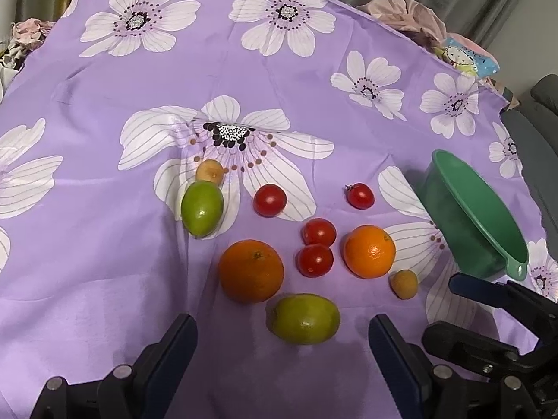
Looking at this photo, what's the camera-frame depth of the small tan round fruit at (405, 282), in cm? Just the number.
22.3
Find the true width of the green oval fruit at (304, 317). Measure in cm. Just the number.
3.2
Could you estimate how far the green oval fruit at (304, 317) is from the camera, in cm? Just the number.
15.7
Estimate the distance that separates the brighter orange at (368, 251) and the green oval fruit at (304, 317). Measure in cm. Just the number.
8.6
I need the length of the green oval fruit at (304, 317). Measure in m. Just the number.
0.047
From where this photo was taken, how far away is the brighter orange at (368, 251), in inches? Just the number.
8.2
